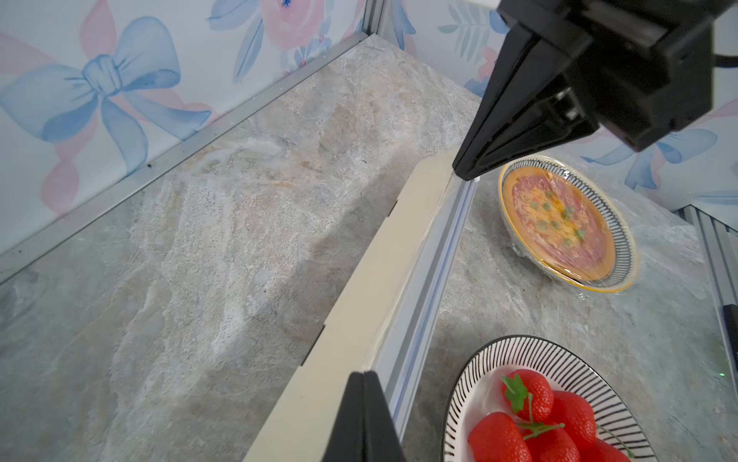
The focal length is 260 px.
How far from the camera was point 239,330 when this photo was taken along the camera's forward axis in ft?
0.752

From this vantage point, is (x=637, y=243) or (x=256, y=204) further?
(x=637, y=243)

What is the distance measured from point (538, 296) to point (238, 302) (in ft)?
1.130

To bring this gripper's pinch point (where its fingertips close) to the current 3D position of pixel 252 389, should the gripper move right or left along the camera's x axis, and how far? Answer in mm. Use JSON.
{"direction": "left", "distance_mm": 91}

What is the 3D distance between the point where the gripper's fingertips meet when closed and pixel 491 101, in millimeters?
160

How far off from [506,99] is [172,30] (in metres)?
0.318

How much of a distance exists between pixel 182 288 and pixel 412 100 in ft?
1.413

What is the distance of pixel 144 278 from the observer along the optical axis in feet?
0.758

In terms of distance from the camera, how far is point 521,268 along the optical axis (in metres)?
0.337

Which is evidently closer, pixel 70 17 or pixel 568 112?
pixel 568 112

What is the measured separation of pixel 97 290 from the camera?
0.717ft

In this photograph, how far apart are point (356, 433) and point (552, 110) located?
0.184 metres

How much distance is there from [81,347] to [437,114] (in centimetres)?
51.5

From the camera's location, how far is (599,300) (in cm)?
34.2

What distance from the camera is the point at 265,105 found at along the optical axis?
0.371 metres

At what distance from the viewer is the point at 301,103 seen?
1.270 feet

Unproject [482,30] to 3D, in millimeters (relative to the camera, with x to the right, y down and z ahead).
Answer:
(228, -367, 495)

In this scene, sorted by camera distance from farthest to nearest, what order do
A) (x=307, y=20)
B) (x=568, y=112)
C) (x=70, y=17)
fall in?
(x=307, y=20)
(x=70, y=17)
(x=568, y=112)

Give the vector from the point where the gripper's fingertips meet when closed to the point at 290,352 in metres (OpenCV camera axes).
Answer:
(-0.065, 0.047, 0.135)

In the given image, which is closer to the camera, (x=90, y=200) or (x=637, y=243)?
(x=90, y=200)

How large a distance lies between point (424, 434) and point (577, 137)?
24.1 cm

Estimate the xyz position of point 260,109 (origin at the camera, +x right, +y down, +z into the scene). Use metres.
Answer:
(-0.145, -0.165, 0.364)

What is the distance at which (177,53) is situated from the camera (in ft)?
0.897

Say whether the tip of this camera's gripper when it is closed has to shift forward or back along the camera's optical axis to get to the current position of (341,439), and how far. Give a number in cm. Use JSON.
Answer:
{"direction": "back", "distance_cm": 3.2}

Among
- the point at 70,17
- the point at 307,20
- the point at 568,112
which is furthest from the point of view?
the point at 307,20

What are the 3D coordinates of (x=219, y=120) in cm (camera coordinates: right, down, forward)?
(-19.1, -14.3, 34.3)

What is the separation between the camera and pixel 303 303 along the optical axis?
252mm
